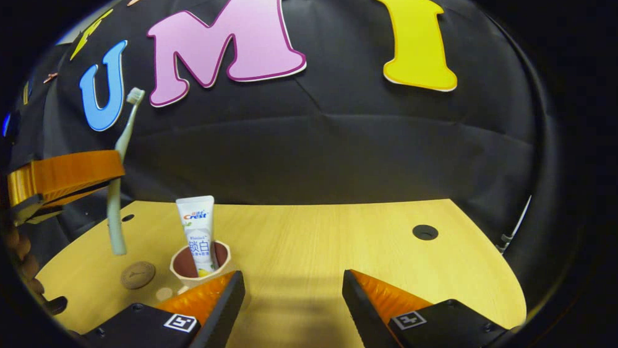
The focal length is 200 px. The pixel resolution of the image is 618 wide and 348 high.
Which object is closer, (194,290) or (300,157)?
(194,290)

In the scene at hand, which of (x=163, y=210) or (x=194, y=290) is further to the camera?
(x=163, y=210)

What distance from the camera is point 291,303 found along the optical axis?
22.1 cm

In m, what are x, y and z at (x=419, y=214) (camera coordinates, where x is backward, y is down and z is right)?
(-0.424, 0.107, 0.273)

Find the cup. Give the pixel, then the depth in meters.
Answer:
[184,265], 0.191 meters

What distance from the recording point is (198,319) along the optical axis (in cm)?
6.2

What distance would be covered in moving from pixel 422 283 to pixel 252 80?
1.668 feet

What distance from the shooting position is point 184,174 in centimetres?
47.2

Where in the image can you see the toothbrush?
(117,192)

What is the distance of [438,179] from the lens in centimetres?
44.2

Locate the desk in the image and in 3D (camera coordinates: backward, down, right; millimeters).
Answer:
(326, 242), at (-362, 149, 37)

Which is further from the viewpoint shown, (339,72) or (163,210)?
(163,210)

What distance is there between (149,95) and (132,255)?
44.7 centimetres

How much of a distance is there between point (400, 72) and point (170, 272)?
631mm

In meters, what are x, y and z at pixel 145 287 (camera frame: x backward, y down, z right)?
(-0.204, 0.227, -0.288)

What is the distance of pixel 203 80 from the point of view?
1.094 feet

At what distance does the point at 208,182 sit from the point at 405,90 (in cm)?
54.1

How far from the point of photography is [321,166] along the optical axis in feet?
1.463

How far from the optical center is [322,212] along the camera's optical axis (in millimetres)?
475

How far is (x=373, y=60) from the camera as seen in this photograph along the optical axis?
0.320 meters
